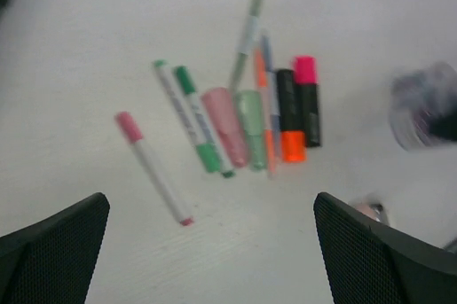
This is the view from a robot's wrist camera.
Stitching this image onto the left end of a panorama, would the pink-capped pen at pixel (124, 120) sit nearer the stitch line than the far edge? no
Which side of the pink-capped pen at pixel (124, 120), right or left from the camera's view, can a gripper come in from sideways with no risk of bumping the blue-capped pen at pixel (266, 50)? left
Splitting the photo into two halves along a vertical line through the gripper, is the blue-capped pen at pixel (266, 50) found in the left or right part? right
